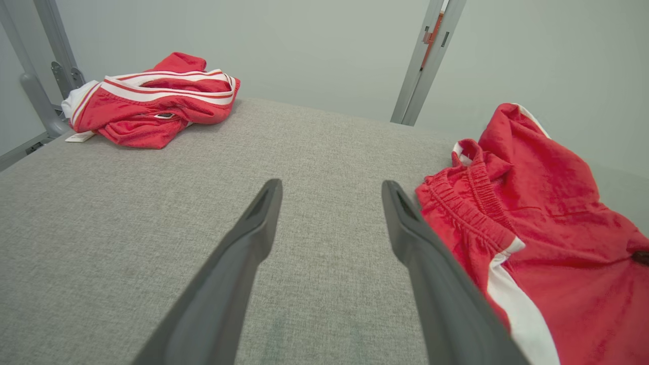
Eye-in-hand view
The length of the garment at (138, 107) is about 197 mm.
